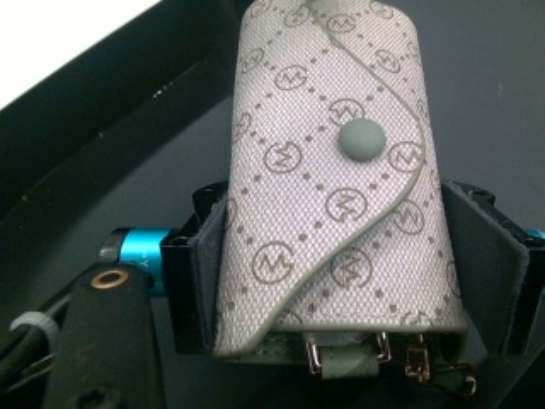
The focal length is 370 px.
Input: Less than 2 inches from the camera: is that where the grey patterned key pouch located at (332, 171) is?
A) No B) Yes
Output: A
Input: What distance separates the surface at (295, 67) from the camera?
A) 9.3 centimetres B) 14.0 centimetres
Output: A
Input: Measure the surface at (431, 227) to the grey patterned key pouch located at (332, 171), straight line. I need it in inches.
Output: 1.0 inches
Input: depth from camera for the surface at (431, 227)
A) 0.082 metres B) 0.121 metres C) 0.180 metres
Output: A
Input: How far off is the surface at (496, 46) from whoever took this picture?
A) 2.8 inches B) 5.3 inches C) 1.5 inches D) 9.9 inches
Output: B
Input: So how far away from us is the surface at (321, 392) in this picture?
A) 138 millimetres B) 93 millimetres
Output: B
